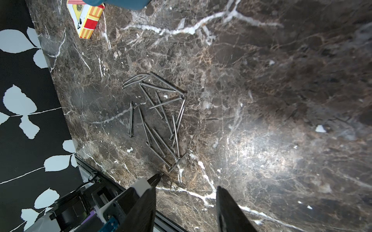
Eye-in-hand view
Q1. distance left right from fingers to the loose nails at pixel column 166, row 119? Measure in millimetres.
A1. 30 millimetres to the left.

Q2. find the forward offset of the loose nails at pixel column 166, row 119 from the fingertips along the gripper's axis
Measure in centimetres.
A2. 12.6 centimetres.

